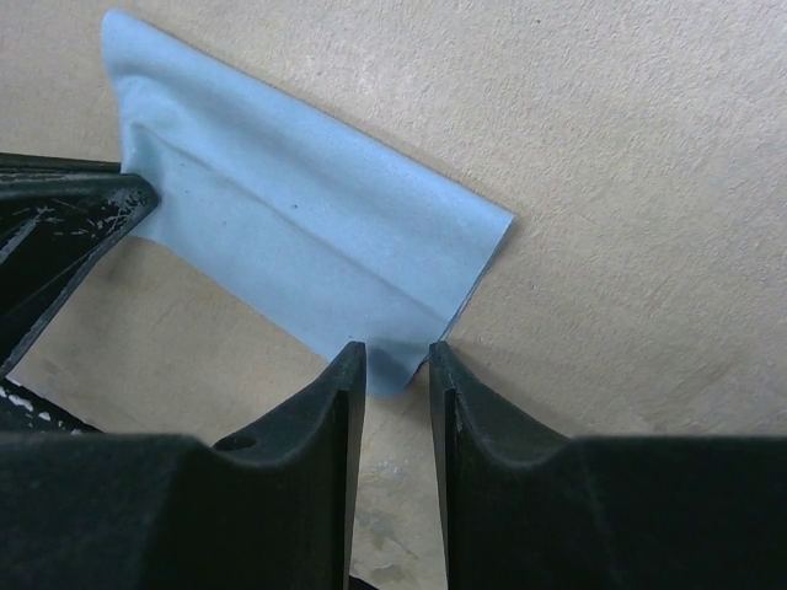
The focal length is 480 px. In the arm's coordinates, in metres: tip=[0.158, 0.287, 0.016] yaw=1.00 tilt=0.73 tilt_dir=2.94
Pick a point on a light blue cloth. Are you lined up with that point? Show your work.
Light blue cloth: pixel (348, 242)
Going straight down, the gripper lands at: (403, 346)
Gap right in the image ≈ -0.017 m
Gap up in the image ≈ 0.033 m
Image right, in the arm's axes = (cos(yaw), sin(yaw)) = (cos(1.00), sin(1.00)) = (0.540, 0.841)
Image up, in the arm's axes = (-sin(yaw), cos(yaw)) = (-0.841, 0.540)
Move = gap right × image right + gap up × image up = -0.017 × (0.540, 0.841) + 0.033 × (-0.841, 0.540) = (-0.037, 0.004) m
Target = tip + move = (0.158, 0.287) + (-0.037, 0.004) = (0.121, 0.291) m
Length of the move = √((-0.037)² + 0.004²) = 0.037 m
Lined up (within 0.02 m)? 0.037 ≥ 0.02, so no
